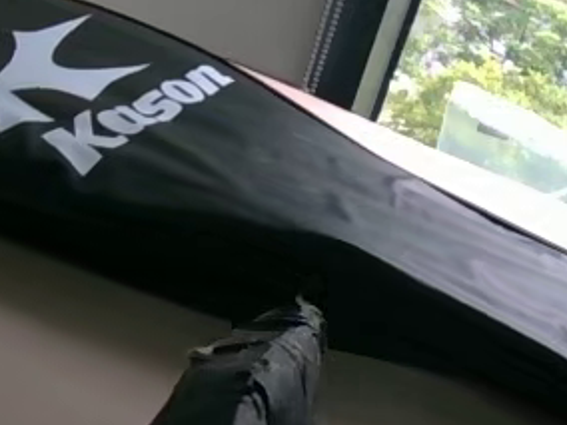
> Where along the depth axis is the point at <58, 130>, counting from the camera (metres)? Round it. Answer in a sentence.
From where the picture was taken, the point at <58, 130> is about 0.36 metres away.
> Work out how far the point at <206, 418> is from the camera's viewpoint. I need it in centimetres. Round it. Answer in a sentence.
Seen from the camera, the point at <206, 418> lies at a depth of 7 centimetres.
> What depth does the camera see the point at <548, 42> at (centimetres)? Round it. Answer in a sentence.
From the viewpoint of this photo, the point at <548, 42> is 121 centimetres away.
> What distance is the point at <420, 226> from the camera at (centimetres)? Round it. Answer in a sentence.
Measured from the camera, the point at <420, 226> is 37 centimetres away.
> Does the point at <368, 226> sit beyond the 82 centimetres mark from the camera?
No
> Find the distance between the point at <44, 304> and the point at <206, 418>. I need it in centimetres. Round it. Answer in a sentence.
The real-world distance between the point at <44, 304> and the point at <206, 418> is approximately 27 centimetres.
